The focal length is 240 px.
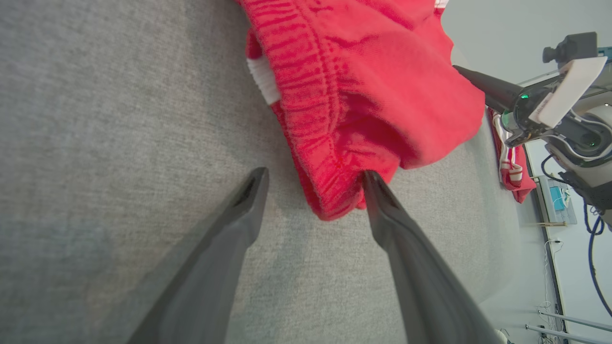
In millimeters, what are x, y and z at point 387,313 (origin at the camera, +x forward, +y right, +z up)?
(161, 58, -105)

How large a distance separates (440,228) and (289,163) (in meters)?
0.177

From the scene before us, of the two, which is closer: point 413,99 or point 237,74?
point 237,74

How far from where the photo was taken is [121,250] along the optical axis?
69 millimetres

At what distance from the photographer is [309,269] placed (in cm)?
11.5

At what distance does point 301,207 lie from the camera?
0.374 feet

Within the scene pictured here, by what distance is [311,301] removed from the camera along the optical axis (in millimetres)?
116

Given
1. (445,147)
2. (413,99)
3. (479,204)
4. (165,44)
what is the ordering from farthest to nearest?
(479,204) → (445,147) → (413,99) → (165,44)

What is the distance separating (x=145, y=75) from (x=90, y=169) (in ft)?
0.115

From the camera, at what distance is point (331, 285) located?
0.411 feet

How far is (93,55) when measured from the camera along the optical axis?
6.9 cm

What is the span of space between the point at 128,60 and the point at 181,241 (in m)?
0.064

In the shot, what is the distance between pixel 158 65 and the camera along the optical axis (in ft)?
0.263

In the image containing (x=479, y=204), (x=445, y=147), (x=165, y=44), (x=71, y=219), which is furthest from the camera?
(x=479, y=204)

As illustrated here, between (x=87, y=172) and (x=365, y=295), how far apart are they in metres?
0.151

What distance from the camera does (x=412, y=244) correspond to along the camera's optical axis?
0.223 feet

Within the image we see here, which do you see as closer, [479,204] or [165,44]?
[165,44]

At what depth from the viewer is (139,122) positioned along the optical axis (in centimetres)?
7.5

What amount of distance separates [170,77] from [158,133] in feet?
0.070

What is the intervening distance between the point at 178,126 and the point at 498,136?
471 mm

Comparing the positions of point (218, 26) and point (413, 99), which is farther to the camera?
point (413, 99)

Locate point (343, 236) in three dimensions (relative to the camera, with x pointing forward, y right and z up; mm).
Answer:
(131, 21, -41)

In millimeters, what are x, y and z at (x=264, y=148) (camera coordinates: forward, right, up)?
(104, -19, 7)
